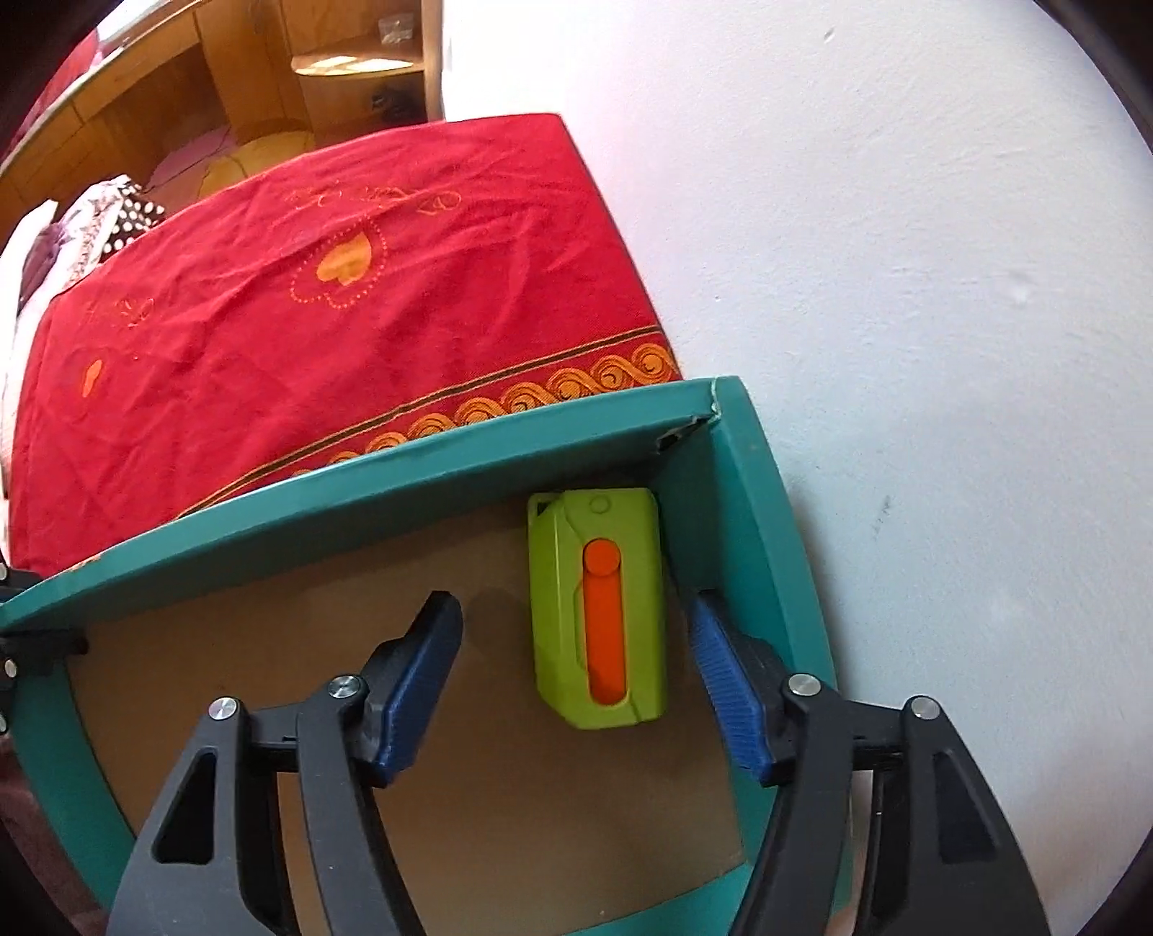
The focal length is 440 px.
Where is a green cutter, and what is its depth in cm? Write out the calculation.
Pixel: (597, 609)
Endpoints: (532, 611), (663, 606)
Size in the image = sqrt((663 - 532)**2 + (611 - 606)**2) = 131 px
True size ~ 3.6 cm
Distance = focal length * true size / size in the image = 440 * 3.6 / 131 = 12.1 cm
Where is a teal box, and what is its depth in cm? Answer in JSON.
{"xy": [750, 461], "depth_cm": 9.9}
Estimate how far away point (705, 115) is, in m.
0.107
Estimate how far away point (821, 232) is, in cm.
9.0
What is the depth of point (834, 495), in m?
0.108
